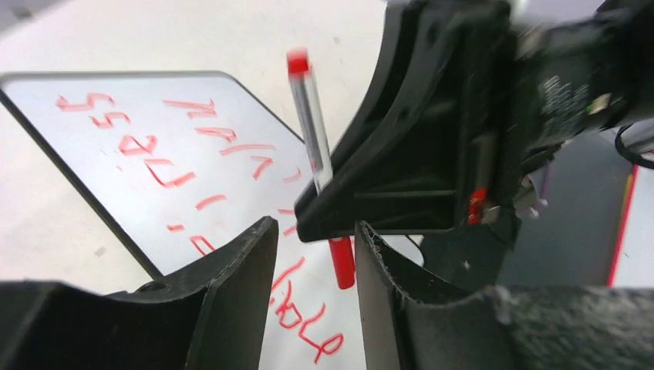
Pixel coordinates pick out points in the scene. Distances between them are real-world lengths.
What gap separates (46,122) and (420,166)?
0.320 meters

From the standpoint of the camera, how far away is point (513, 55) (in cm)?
11.8

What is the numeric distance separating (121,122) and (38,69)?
0.959 feet

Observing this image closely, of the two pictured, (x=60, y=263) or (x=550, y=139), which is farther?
(x=60, y=263)

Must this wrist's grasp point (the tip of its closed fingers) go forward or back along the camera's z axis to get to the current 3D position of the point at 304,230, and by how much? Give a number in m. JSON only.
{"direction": "forward", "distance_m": 0.021}

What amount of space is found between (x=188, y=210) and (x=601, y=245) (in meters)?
0.671

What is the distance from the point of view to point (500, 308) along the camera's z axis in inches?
1.32

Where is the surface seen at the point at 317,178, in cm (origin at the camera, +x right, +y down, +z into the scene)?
(-0.4, -0.5, 16.4)

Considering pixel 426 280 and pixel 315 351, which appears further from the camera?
pixel 315 351

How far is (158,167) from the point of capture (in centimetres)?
31.7

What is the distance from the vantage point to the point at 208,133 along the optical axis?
15.49 inches

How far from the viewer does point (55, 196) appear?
423 millimetres

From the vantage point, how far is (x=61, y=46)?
0.512 metres

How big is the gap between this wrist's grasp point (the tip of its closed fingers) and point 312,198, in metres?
0.031

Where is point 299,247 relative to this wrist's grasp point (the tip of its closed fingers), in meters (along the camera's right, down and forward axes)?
(-0.021, 0.042, 0.192)

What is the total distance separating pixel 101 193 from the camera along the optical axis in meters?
0.266

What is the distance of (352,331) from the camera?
0.300 meters

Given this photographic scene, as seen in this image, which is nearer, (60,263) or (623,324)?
(623,324)

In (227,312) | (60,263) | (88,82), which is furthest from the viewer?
(60,263)

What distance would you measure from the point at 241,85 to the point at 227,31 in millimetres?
141

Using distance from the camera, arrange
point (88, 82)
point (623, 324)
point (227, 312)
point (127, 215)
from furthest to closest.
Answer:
point (88, 82)
point (127, 215)
point (227, 312)
point (623, 324)

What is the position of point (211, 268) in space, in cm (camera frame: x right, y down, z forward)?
(-3.0, 2.1, 8.9)

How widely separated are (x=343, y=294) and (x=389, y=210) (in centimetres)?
18.2

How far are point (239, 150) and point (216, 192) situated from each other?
3.29 inches

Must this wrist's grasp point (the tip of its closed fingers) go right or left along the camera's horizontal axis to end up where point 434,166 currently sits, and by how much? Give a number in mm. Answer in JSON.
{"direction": "right", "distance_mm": 56}

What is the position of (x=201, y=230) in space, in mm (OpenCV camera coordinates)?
(-109, 36, 293)

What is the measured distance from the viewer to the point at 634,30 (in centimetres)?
13.8
